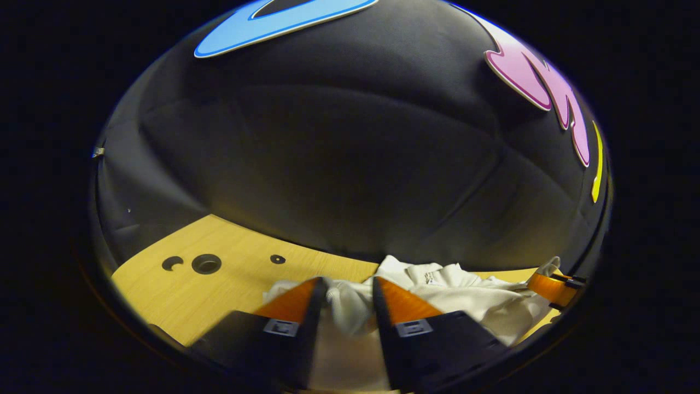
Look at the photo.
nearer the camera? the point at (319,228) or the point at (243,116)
the point at (243,116)
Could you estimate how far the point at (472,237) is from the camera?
19.8 cm
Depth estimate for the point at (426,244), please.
22.2 cm
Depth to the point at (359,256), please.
27.0 cm
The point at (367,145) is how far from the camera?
15.1 cm
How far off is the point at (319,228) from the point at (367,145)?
14.3 cm
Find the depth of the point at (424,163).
15.1 cm
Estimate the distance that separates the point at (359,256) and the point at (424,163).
19.2 cm
